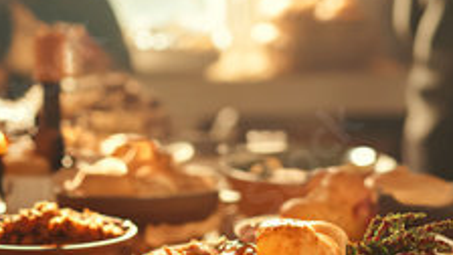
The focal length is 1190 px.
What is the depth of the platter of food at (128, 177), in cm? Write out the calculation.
Edges: (79, 167), (218, 205)
Real span ≈ 30.1 cm
Apparent span = √((218 − 79)² + (205 − 167)²) = 144 px
Depth = focal length × real span ÷ apparent span = 1190 × 30.1 ÷ 144 = 248.7 cm
